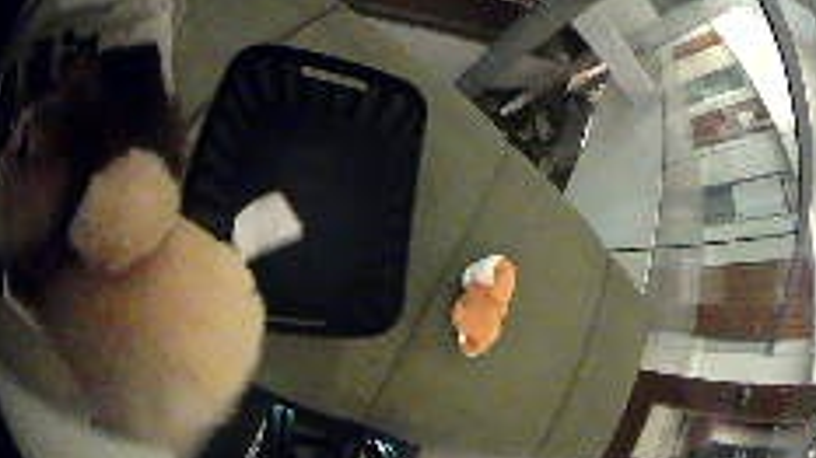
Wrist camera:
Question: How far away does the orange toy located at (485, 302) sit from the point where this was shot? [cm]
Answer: 48.3 centimetres

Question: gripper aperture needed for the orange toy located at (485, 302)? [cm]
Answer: 10.4 centimetres

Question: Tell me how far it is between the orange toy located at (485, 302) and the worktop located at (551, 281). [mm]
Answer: 300 millimetres

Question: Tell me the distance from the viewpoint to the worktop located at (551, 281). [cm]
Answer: 68.5 centimetres

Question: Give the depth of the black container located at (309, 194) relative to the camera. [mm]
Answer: 420 millimetres

